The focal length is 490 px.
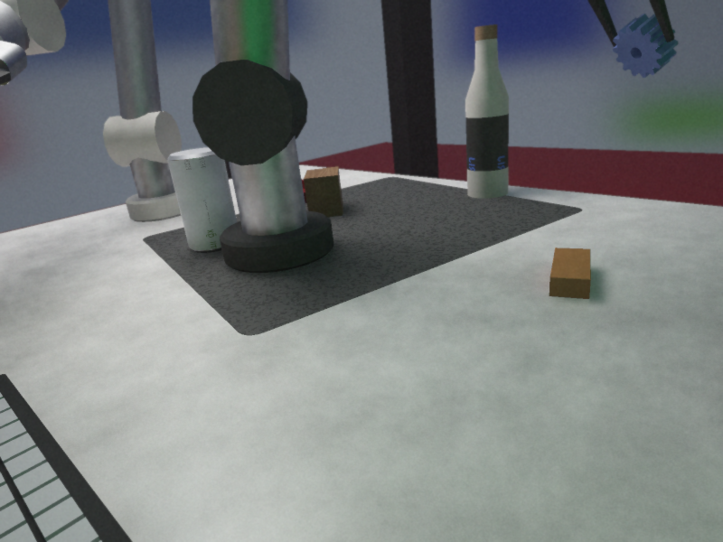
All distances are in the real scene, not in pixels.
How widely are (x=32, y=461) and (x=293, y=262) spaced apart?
0.309m

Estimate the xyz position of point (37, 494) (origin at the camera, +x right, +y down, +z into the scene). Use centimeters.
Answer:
(-15.8, 10.9, 24.1)

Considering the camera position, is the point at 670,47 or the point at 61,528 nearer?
the point at 61,528

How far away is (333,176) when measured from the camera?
702mm

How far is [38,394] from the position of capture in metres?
0.357

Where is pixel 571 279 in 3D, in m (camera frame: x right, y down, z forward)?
(0.171, 0.007, 0.404)

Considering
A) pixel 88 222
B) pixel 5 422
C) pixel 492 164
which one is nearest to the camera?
pixel 5 422

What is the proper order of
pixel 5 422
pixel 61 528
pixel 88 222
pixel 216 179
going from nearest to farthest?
pixel 61 528 → pixel 5 422 → pixel 216 179 → pixel 88 222

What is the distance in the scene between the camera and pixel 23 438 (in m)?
0.283

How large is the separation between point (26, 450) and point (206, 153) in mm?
394

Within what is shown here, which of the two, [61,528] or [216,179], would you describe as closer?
[61,528]

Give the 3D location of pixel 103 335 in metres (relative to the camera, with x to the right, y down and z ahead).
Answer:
(-0.227, 0.057, 0.436)

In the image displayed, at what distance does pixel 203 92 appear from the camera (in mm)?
477

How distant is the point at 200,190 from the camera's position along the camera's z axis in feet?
1.944

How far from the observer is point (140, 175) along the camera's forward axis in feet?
2.640

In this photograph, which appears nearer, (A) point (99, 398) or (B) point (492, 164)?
(A) point (99, 398)

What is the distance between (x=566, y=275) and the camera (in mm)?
408

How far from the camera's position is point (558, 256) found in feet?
1.468

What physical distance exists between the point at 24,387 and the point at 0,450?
0.349ft

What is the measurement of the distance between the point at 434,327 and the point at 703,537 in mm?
213

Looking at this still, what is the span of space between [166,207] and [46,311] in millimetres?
339

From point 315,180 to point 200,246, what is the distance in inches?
7.41

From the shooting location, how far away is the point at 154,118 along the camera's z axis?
770 millimetres
